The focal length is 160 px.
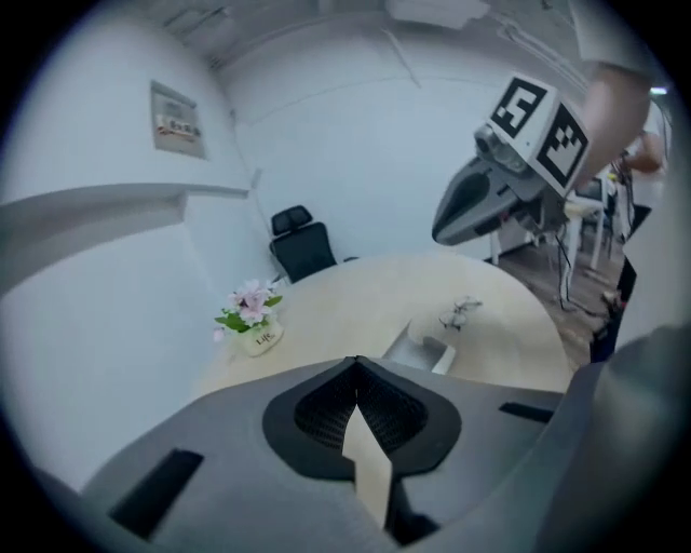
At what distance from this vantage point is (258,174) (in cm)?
118.3

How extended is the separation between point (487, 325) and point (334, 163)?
1.481 meters

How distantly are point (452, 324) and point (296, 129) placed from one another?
1.717 m

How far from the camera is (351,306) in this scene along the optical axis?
474 millimetres

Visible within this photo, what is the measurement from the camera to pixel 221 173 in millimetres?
856

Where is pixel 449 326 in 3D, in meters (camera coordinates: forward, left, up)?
(0.289, -0.199, -0.100)

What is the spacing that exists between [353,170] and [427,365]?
146.2cm

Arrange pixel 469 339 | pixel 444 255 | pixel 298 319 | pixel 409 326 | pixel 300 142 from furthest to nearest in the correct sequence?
pixel 300 142
pixel 444 255
pixel 298 319
pixel 409 326
pixel 469 339

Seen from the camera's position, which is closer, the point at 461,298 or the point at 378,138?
the point at 461,298

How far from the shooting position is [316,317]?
48.1cm

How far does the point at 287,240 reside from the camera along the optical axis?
4.263ft

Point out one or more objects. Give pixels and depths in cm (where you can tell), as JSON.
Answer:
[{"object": "glasses", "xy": [461, 314]}, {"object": "case", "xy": [422, 344], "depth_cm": 27.1}]

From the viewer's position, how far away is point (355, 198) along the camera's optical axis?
4.358 feet

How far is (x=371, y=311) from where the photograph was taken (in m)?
0.420

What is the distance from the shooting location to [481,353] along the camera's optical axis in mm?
212

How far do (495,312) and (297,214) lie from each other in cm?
136.4

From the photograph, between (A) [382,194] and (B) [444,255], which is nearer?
(B) [444,255]

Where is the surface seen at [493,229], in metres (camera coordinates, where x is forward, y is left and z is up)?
(0.130, -0.146, 0.048)
